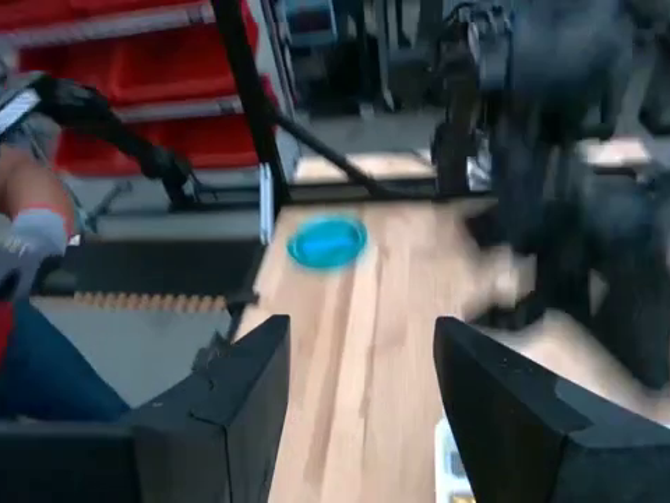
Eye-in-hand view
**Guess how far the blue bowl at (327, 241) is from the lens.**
That's 89.2 cm.

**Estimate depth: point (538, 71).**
26.5 cm or so.

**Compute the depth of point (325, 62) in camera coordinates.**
Somewhere near 299.6 cm.

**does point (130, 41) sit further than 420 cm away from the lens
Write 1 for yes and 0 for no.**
0

